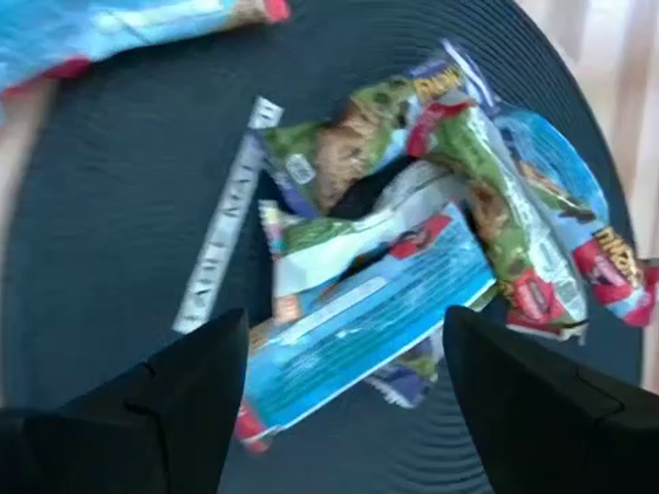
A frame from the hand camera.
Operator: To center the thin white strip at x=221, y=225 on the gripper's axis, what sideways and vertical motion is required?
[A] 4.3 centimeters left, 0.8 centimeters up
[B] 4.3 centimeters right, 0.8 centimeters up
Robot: A
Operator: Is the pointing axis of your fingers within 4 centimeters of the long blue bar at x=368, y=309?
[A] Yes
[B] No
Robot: A
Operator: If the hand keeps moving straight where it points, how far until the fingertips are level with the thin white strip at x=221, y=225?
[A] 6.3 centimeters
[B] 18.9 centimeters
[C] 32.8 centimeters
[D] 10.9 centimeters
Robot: A
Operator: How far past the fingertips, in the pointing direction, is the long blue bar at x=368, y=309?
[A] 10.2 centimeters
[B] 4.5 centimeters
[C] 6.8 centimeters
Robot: B
